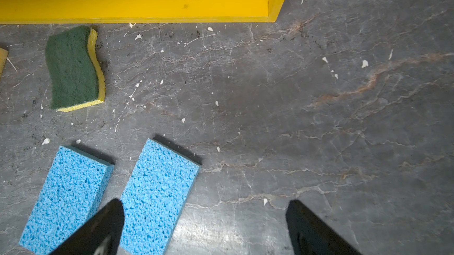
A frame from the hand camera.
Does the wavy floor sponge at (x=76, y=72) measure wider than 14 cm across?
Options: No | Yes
No
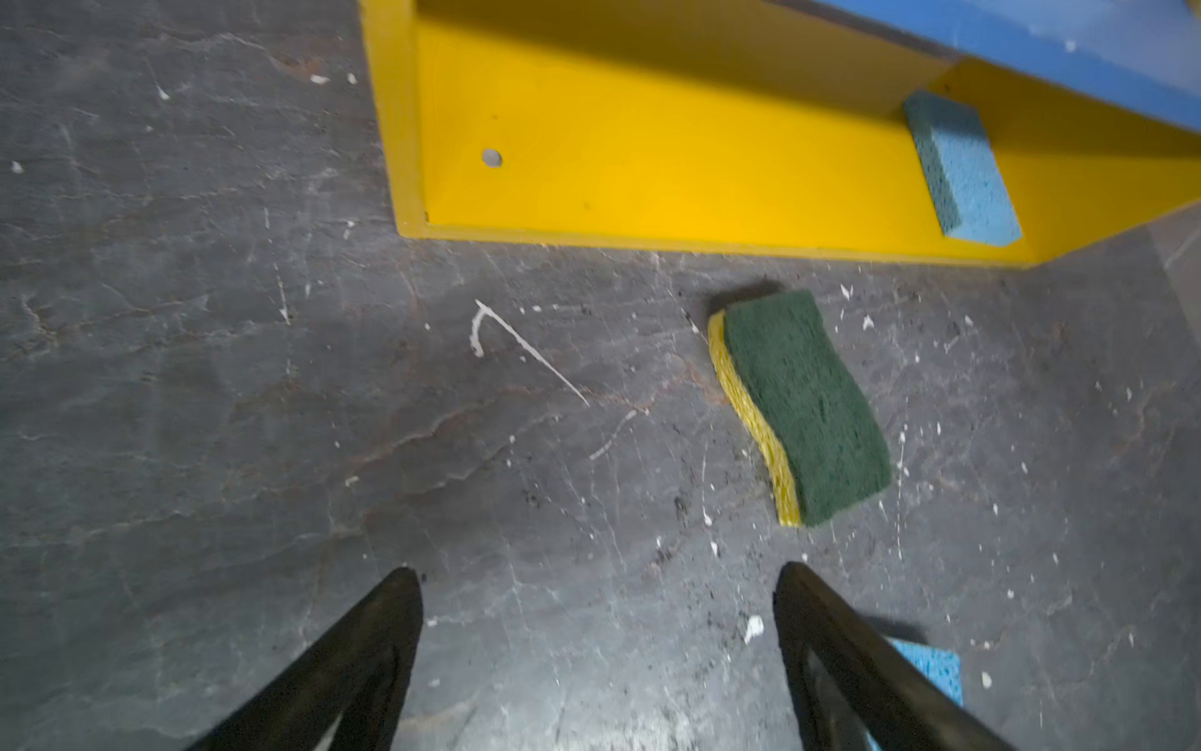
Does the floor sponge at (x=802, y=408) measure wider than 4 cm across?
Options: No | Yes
Yes
